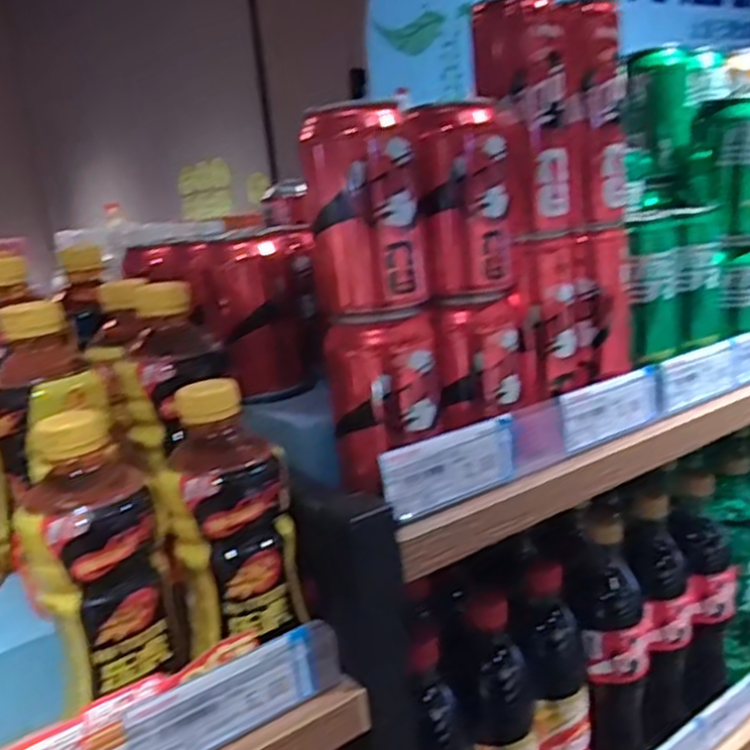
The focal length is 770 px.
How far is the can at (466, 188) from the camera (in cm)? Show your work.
Edges: (454, 103), (483, 296)
Actual size ≈ 11.6 cm
Size in the image = √((483 - 454)² + (296 - 103)²) = 195 px
Depth = focal length · actual size / size in the image = 770 · 11.6 / 195 = 45.8 cm
